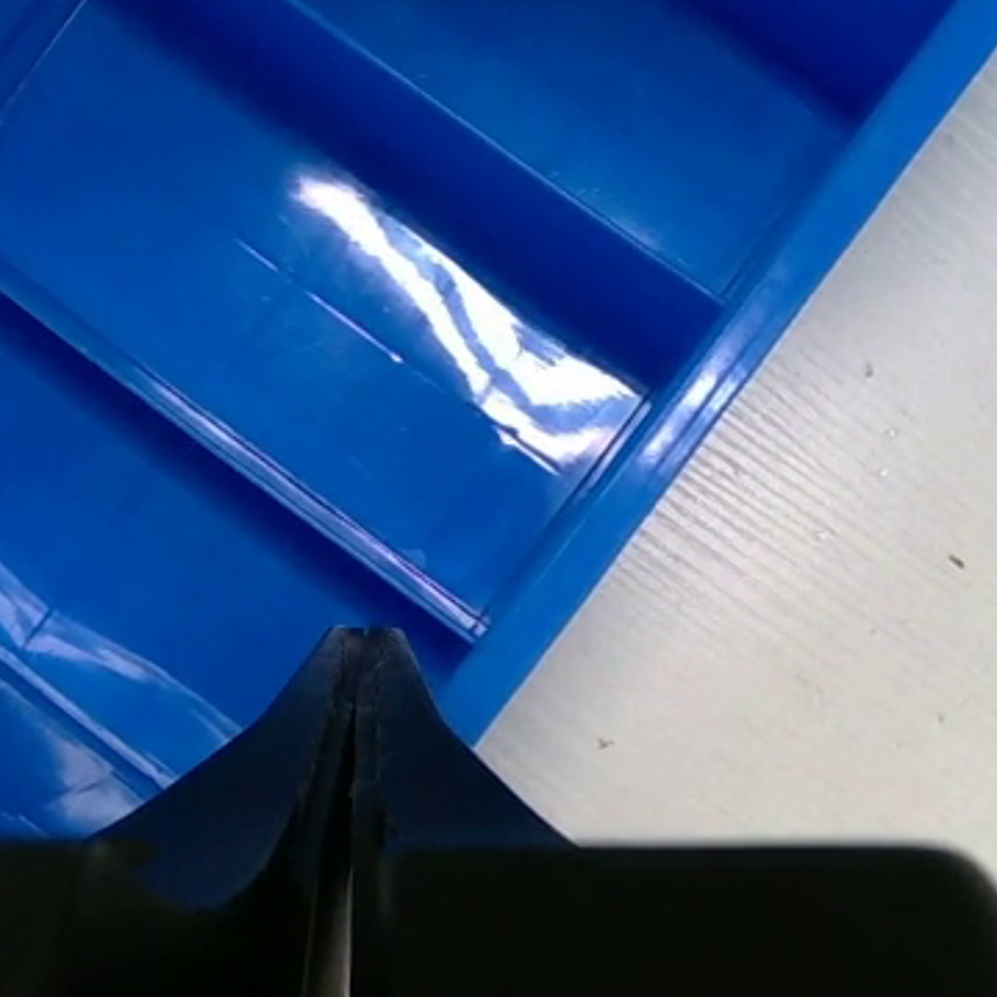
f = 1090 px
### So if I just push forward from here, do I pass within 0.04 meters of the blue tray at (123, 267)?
No

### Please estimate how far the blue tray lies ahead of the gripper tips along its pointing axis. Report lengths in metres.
0.145 meters along the approach axis.

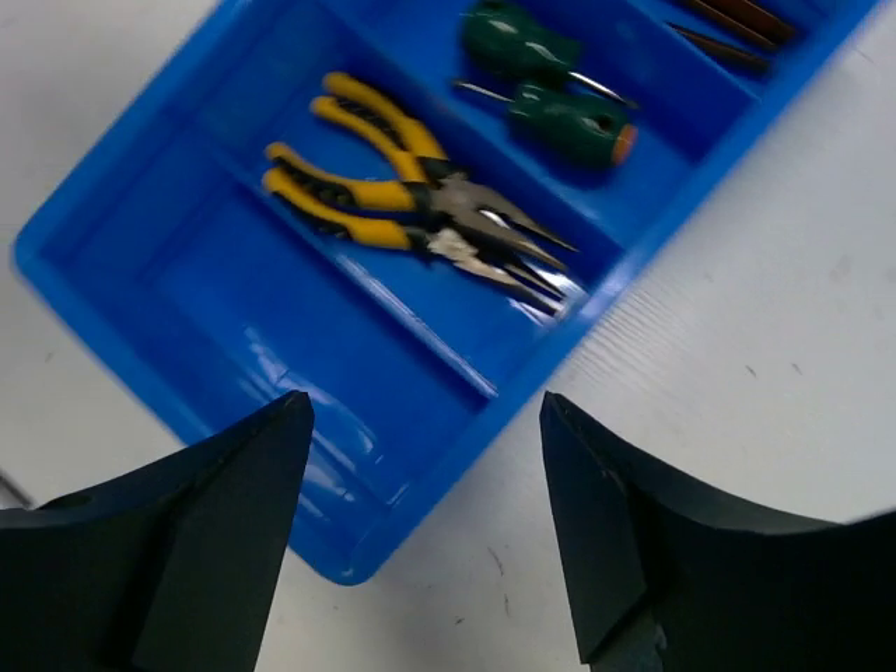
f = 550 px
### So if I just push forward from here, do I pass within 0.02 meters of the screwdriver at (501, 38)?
No

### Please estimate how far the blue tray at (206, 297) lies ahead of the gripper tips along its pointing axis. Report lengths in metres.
0.124 meters along the approach axis.

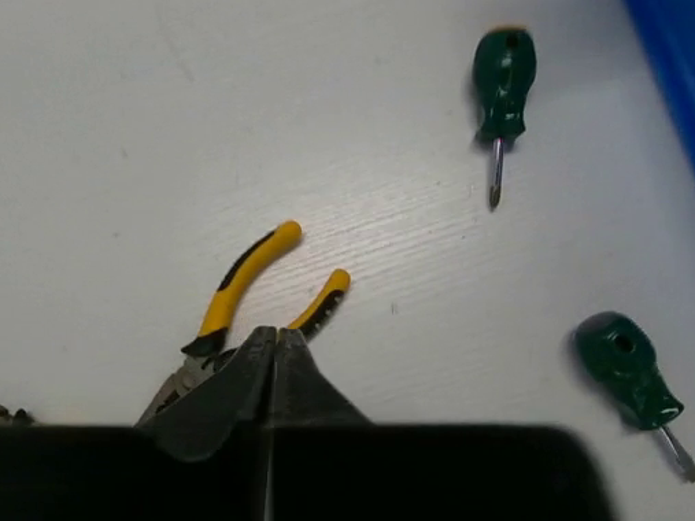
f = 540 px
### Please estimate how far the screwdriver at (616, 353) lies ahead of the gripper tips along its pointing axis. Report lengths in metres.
0.058 meters along the approach axis.

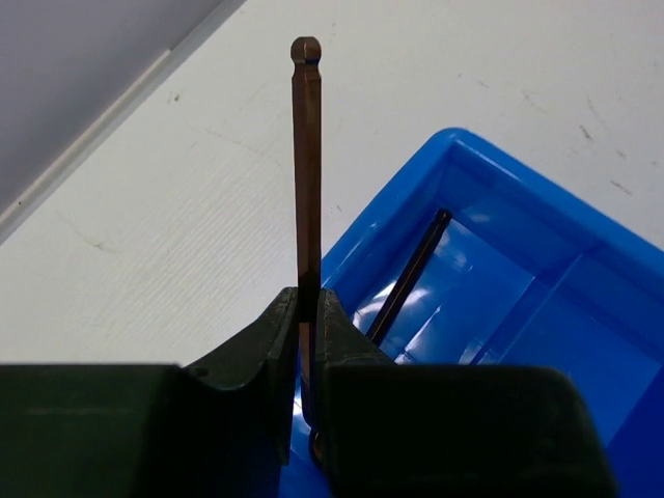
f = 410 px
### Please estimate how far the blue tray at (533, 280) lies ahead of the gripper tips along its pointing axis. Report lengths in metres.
0.065 meters along the approach axis.

